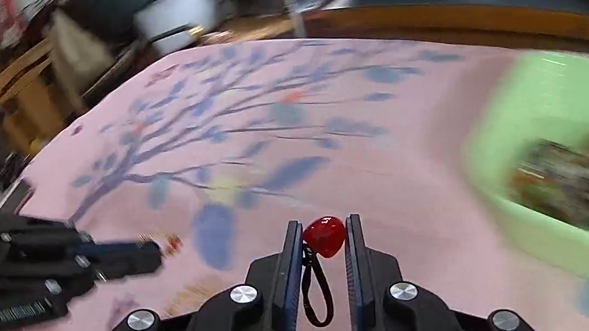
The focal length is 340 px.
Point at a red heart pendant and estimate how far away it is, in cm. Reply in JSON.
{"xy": [325, 234], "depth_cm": 11.2}
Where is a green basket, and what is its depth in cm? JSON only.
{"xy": [564, 99], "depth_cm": 20.8}
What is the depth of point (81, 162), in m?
0.40
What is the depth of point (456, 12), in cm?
37.8
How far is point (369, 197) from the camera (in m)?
0.22
